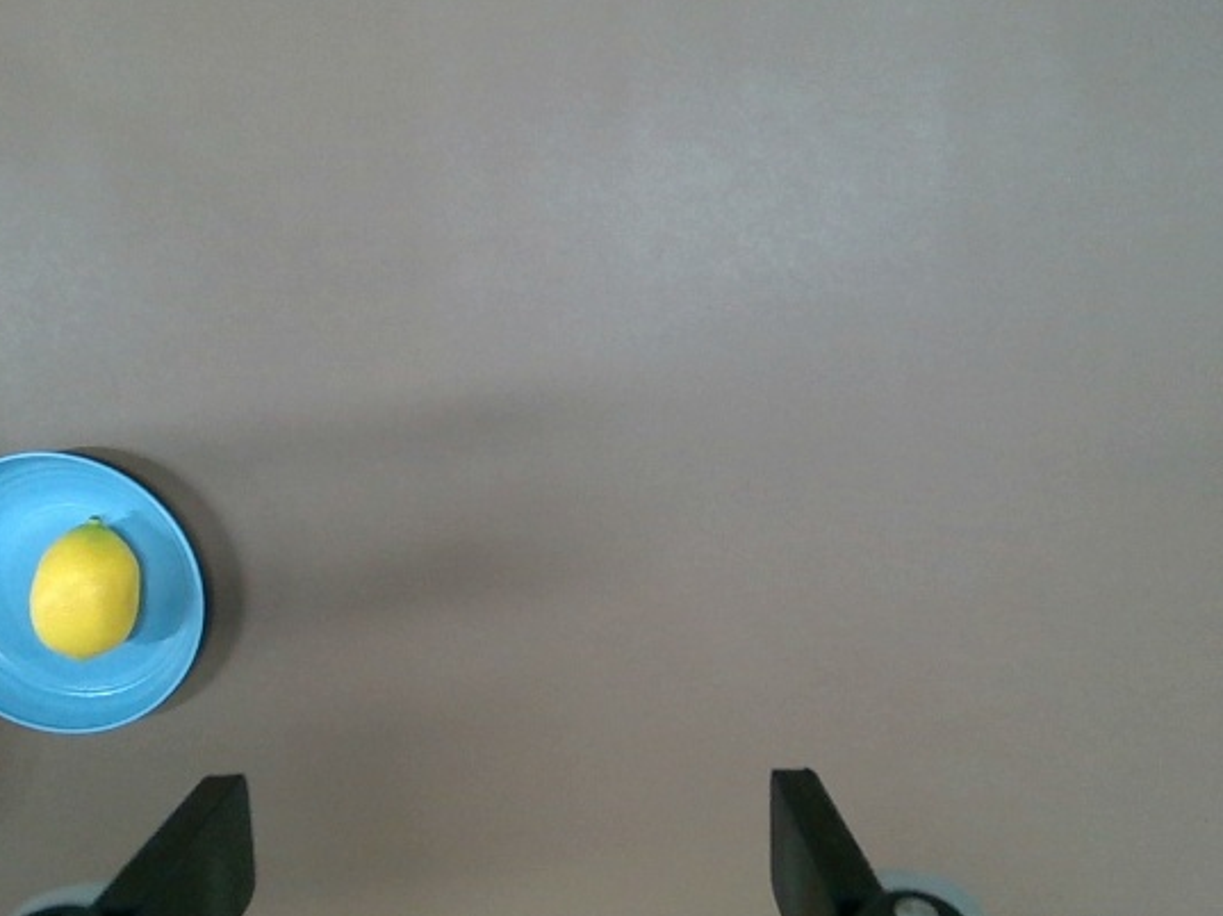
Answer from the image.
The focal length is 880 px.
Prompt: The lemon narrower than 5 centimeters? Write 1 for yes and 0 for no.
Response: 0

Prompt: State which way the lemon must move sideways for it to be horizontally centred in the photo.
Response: Right.

